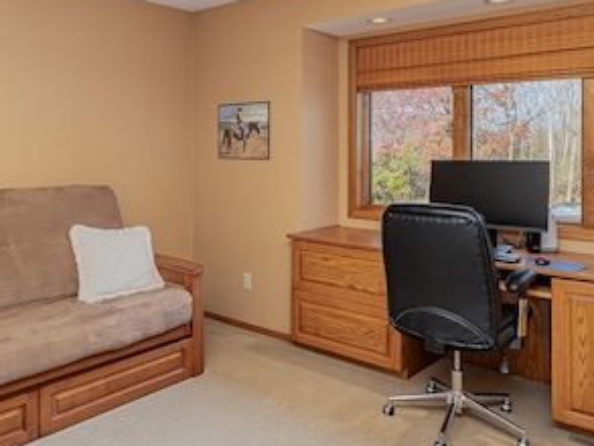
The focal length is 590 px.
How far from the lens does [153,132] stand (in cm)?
447

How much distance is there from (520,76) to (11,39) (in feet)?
10.4

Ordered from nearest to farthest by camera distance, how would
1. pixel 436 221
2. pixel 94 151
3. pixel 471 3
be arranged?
pixel 436 221 → pixel 471 3 → pixel 94 151

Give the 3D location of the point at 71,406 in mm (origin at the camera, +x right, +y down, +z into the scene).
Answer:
(-1131, 900, 2949)

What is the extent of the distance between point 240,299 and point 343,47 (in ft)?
6.83

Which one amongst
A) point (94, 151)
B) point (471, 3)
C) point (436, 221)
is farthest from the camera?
point (94, 151)

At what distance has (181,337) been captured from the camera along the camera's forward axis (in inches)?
139

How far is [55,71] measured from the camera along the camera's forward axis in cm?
375

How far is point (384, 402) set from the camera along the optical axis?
3.39m

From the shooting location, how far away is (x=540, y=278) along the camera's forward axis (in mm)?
3233

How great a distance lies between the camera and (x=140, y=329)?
126 inches

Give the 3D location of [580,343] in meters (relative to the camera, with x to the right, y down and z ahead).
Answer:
(1.31, 0.54, 2.98)

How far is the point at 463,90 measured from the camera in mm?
3901

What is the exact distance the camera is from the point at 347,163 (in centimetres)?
444

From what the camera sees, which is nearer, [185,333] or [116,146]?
[185,333]

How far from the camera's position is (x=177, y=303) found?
3438 mm

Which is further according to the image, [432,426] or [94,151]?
[94,151]

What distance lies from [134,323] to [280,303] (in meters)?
1.39

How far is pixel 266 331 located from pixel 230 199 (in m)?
1.03

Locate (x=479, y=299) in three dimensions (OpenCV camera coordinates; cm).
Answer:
(81, 33, 282)

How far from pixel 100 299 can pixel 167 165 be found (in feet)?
5.11

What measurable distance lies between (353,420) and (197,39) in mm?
3137

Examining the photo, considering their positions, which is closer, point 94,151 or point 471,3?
point 471,3
